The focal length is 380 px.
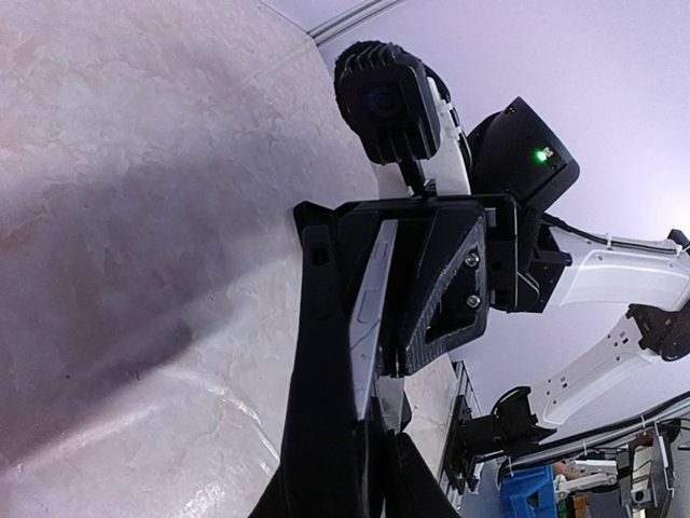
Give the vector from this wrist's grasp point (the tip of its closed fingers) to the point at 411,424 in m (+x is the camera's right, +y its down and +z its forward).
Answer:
(0.076, 0.143, 0.323)

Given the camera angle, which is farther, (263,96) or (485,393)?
(485,393)

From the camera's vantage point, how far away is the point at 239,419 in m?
0.205

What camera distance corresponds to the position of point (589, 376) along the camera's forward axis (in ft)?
1.432

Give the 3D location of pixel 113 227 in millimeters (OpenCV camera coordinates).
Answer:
(-121, -17, 173)

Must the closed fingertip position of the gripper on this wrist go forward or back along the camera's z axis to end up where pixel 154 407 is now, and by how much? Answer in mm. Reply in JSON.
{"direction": "forward", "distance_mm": 65}

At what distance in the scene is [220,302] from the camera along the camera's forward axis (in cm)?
22.8

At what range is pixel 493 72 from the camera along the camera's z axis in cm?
61.4

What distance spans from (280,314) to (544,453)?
2.489 feet

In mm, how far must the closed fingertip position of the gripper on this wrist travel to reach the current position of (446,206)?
117

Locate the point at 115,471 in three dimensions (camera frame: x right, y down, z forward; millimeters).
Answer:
(-100, 91, 126)

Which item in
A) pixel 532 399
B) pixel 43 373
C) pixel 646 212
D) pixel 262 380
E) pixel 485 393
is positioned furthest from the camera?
pixel 485 393

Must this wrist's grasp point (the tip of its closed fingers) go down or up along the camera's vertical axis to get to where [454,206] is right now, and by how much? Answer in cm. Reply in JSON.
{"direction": "up", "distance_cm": 7.5}

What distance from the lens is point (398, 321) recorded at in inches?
4.97

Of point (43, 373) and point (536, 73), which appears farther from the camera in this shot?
point (536, 73)

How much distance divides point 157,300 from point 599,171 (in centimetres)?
70.9

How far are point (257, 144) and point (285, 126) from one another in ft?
0.260

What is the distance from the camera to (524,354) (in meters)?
0.695

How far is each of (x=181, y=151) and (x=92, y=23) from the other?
0.119m

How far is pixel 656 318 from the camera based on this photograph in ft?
1.197

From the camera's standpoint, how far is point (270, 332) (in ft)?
0.856

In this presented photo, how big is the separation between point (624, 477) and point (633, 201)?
0.629m

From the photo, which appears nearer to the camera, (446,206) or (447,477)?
(446,206)

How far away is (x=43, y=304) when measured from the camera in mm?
126

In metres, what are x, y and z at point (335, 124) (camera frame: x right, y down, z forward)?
(-0.016, -0.208, 0.563)

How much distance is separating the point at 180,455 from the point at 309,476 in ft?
0.464

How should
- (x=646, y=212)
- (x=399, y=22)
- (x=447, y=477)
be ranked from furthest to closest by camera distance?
(x=399, y=22) > (x=646, y=212) > (x=447, y=477)
